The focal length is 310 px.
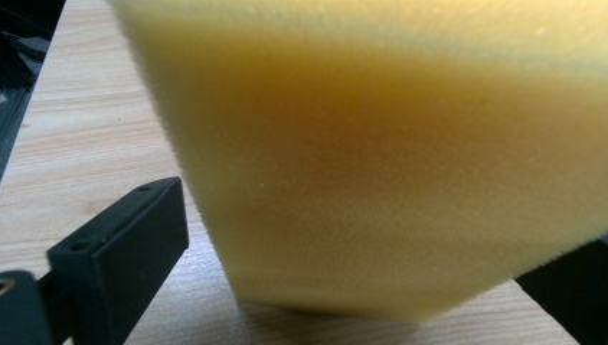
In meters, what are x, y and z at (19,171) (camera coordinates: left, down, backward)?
(0.128, -0.001, -0.140)

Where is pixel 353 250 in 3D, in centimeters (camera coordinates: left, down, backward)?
(-1.1, 1.7, -6.6)

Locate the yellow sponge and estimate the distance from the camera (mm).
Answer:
[388,158], 41 mm

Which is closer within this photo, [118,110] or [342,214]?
[342,214]

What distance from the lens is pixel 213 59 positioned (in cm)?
3.2

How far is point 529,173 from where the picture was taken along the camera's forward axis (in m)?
0.040

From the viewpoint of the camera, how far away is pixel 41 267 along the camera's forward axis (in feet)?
0.385

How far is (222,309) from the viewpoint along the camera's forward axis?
0.373ft

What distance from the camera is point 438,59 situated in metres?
0.030

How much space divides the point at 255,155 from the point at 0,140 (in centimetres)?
122.0

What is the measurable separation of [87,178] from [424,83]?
6.11 inches

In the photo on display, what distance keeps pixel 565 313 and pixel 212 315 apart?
103 mm

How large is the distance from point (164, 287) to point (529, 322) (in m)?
0.139

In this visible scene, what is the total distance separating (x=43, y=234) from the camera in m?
0.124

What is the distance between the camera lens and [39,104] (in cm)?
16.3

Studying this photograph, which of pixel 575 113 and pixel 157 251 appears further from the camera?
pixel 157 251

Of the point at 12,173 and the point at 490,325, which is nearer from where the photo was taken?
the point at 490,325

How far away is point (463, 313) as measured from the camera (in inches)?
4.68
